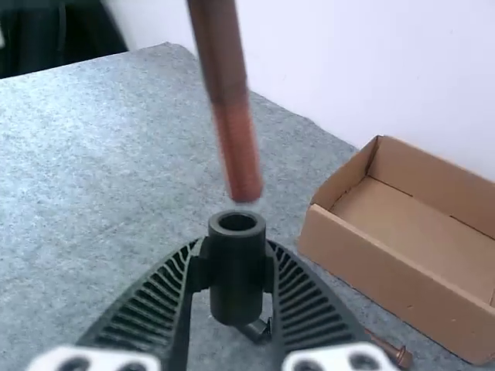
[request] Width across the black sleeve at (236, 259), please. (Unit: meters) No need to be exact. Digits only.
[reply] 0.02
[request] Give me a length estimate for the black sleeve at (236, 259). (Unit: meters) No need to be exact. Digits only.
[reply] 0.04
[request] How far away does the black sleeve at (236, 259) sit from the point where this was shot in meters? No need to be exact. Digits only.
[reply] 0.12
